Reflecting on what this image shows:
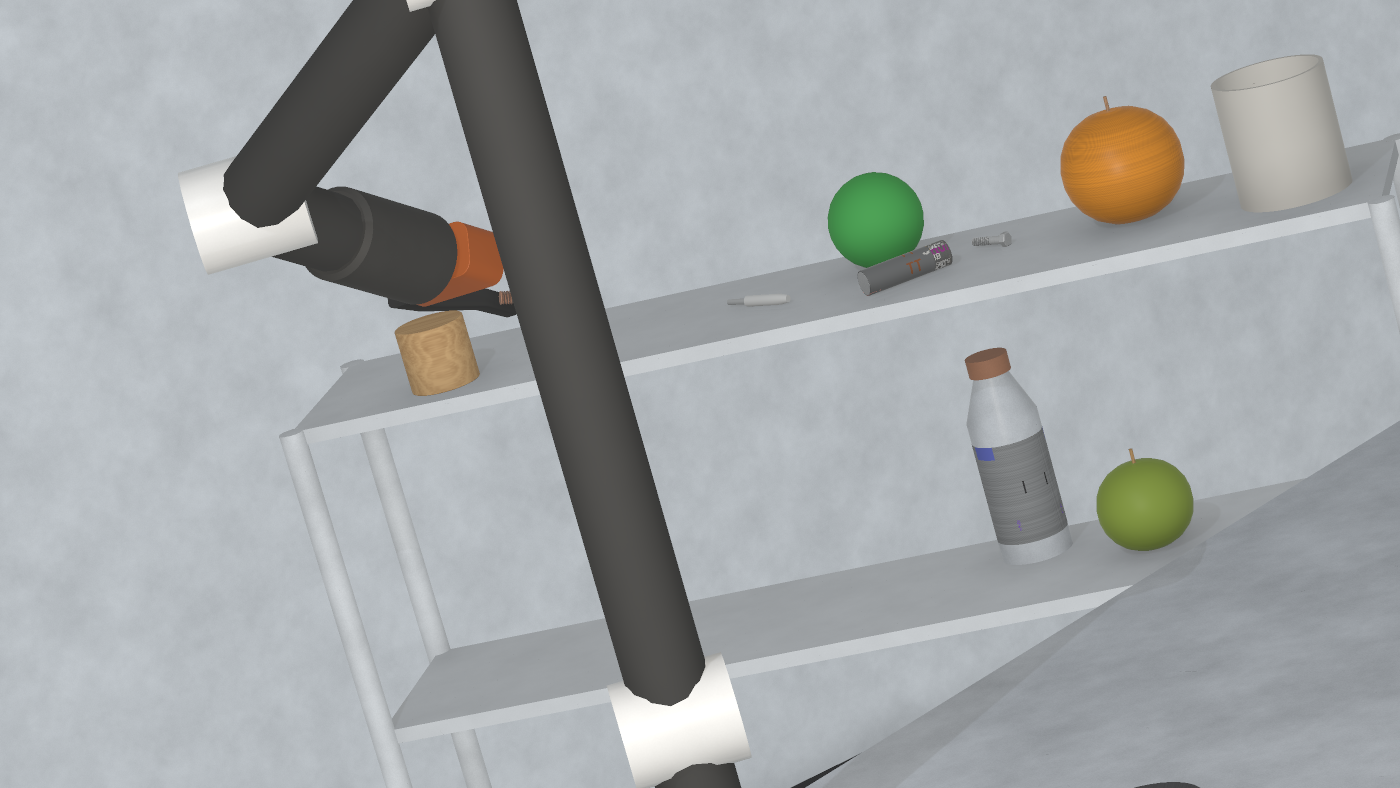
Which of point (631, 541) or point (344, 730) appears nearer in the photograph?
point (631, 541)

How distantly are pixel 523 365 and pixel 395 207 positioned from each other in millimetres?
766

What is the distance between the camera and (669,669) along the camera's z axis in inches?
97.17

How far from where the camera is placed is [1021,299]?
5.392m

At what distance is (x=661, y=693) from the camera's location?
247.1cm

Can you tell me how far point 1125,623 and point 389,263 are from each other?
468 millimetres

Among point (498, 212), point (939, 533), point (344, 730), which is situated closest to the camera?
point (498, 212)

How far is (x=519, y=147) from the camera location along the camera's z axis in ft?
7.840

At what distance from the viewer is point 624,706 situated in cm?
247.5

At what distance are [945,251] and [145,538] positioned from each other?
1660 millimetres

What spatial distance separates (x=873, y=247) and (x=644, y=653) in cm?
96.2

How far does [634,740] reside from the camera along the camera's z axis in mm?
2470

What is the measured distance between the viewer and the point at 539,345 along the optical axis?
95.39 inches

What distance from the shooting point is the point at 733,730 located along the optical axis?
2.474 metres

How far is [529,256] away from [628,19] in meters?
2.714

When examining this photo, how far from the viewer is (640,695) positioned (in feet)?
8.126

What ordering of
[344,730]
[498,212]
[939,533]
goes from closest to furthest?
[498,212] → [344,730] → [939,533]

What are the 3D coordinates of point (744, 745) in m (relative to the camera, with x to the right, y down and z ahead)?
(0.022, 0.176, 2.480)

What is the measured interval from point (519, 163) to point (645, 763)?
0.314m

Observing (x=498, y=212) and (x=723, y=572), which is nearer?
(x=498, y=212)

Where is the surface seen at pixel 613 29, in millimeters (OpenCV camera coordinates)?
(-89, -376, 5092)

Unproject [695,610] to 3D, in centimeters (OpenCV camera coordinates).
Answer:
(-0.3, 15.6, 356.1)

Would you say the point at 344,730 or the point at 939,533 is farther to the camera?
the point at 939,533
